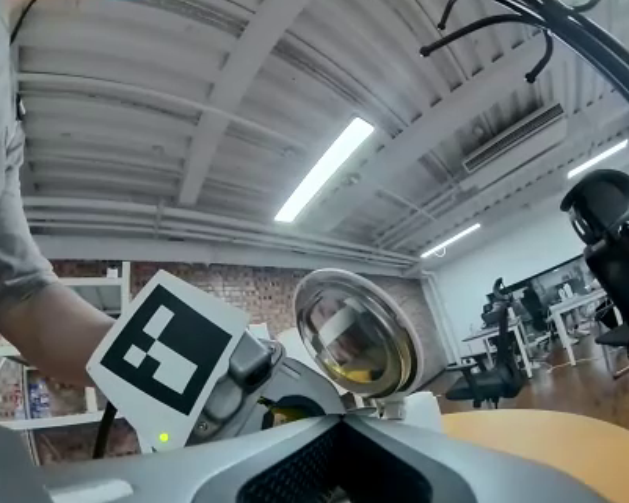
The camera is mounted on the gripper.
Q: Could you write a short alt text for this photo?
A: A low, wide-angle view of a workspace with a gripper carrying a square black-and-white marker, beneath a ceiling with long lights.
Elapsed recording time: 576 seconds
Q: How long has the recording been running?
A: The recording has been running for 576 seconds.
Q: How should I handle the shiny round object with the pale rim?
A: Hold it gently by its rim and avoid touching the shiny surface, so that it doesn't get smudged or scratched.
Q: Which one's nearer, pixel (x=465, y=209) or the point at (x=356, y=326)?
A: The point at (x=356, y=326)
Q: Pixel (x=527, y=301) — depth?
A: 3.43 meters
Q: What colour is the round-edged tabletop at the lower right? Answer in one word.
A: Orange
